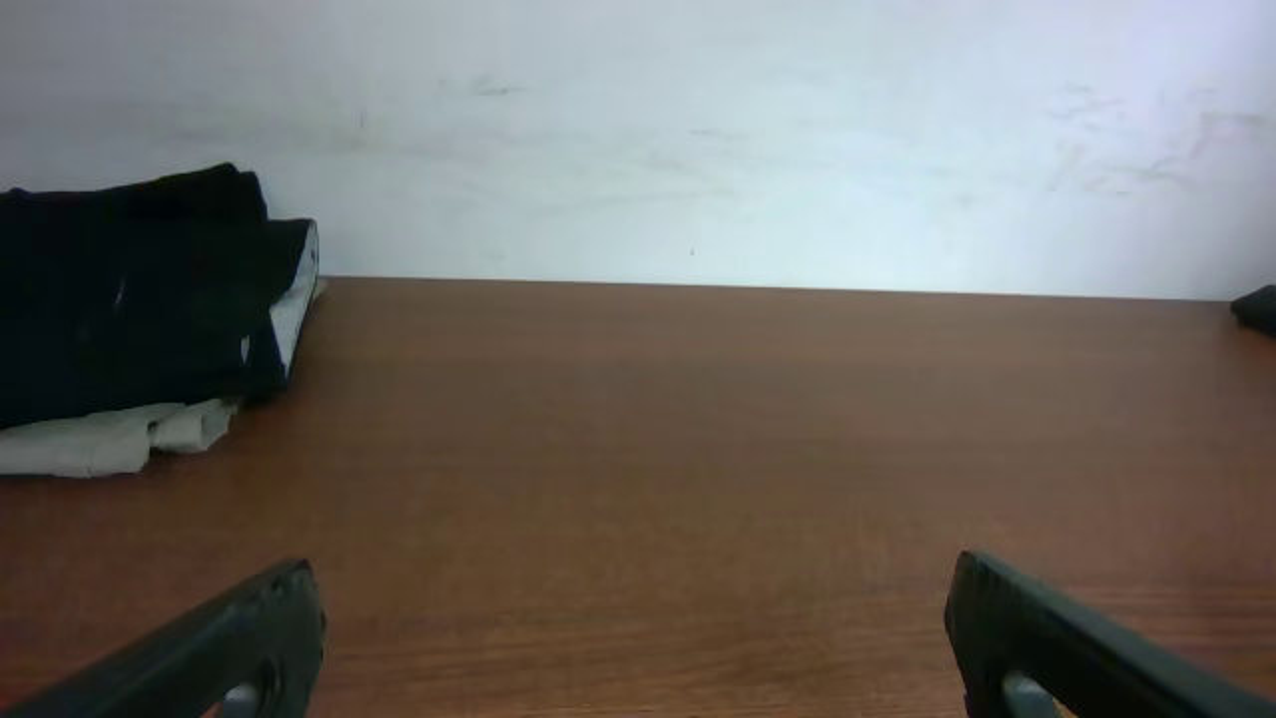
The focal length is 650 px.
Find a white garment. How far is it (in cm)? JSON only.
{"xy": [100, 445], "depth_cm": 34.2}
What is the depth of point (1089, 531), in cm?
37.5
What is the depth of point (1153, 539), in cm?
37.2
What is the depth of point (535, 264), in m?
0.626
